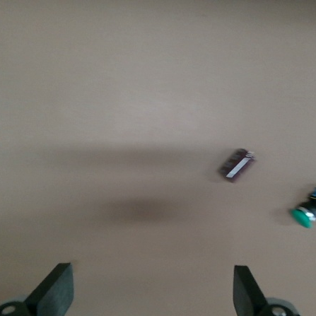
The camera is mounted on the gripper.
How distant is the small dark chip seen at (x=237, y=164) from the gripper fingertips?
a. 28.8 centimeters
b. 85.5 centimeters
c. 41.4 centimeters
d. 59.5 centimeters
a. 28.8 centimeters
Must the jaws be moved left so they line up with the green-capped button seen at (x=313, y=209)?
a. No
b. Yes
a. No
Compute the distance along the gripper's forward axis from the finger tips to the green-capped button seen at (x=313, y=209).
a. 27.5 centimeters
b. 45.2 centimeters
a. 27.5 centimeters
